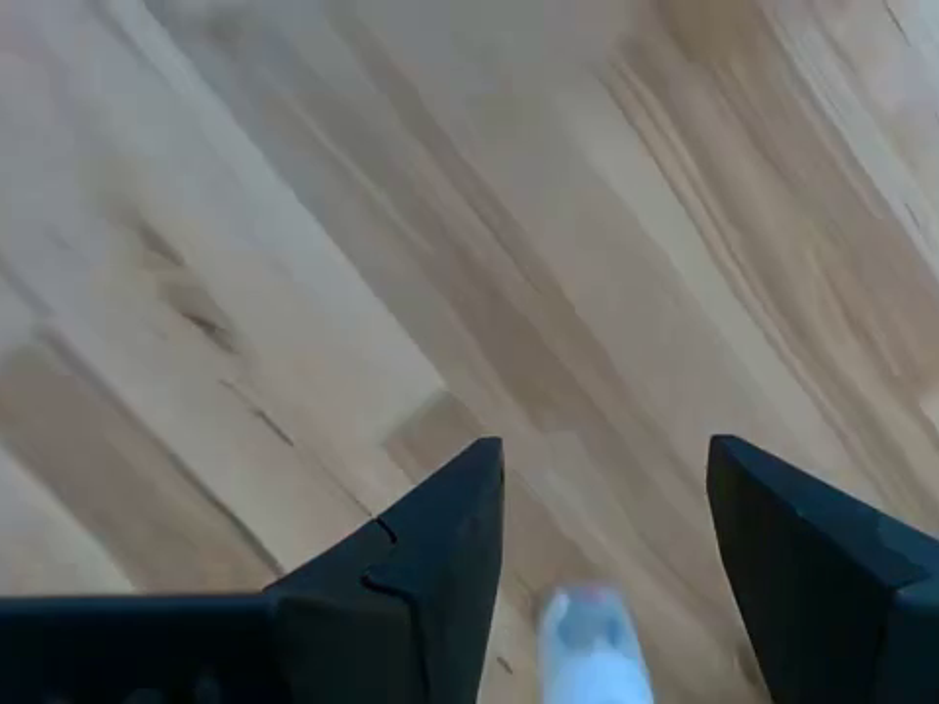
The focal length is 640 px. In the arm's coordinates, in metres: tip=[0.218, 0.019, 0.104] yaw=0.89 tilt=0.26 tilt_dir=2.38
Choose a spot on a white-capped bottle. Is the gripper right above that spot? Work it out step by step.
White-capped bottle: pixel (583, 646)
Going straight down, the gripper lands at: (580, 372)
Error right in the image: about -0.001 m
Error up in the image: about -0.082 m
Image right, in the arm's axes = (cos(yaw), sin(yaw)) = (cos(0.89), sin(0.89)) = (0.629, 0.777)
Image up, in the arm's axes = (-sin(yaw), cos(yaw)) = (-0.777, 0.629)
Move = error right * image right + error up * image up = -0.001 * (0.629, 0.777) + (-0.082) * (-0.777, 0.629) = (0.063, -0.052) m
New position = tip + move = (0.218, 0.019) + (0.063, -0.052) = (0.281, -0.033) m
Distance to move = sqrt(0.063^2 + (-0.052)^2) = 0.082 m
Lined up (within 0.02 m)? 0.082 >= 0.02, so no
